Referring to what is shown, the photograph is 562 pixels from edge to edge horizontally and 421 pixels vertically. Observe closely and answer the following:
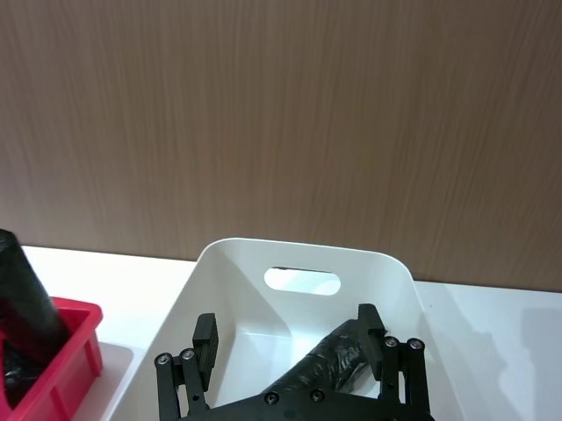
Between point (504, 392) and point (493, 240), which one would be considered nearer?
point (504, 392)

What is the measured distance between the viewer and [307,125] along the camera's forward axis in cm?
40.2

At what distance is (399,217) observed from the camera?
44.5 cm

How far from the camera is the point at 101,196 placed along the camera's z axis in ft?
1.544

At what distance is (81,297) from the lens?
1.404ft

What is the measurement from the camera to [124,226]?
19.29 inches

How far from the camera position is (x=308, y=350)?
0.368 m

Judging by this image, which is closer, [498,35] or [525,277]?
[498,35]

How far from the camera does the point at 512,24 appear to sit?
13.30 inches

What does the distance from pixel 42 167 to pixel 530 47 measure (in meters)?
0.590

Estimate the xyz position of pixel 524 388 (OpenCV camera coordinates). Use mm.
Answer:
(247, 180, 345)

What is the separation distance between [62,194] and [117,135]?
129mm

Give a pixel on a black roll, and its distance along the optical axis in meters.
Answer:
(335,361), 0.312 meters

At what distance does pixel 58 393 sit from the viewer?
0.262m

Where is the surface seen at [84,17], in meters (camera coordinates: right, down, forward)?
(-0.209, -0.209, 0.368)

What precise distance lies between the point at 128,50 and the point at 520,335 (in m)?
0.558

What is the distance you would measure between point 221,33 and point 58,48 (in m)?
0.189

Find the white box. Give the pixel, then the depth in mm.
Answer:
(299, 252), 342 mm
